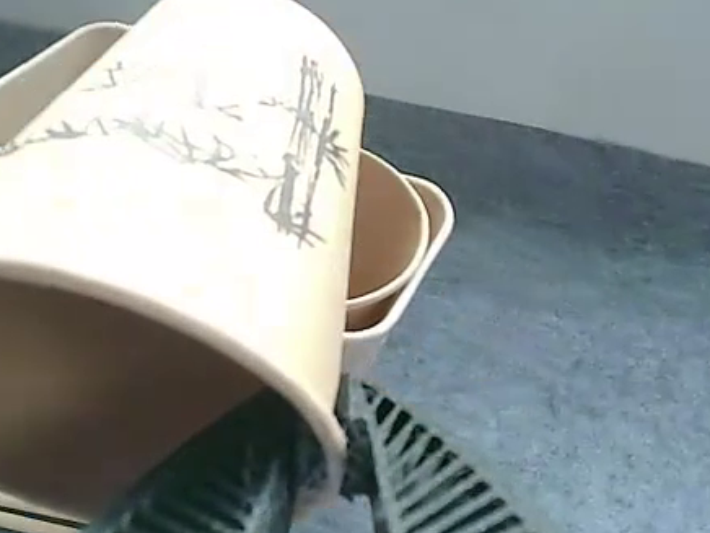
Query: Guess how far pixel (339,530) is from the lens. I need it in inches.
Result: 13.2 inches.
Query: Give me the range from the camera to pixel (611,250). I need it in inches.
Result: 19.3 inches.
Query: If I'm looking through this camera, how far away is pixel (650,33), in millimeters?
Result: 482 millimeters.
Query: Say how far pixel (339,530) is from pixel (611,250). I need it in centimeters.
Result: 27.1 centimeters.
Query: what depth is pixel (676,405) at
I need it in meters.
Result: 0.421 meters.
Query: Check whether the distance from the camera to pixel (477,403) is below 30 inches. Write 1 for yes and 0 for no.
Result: 1
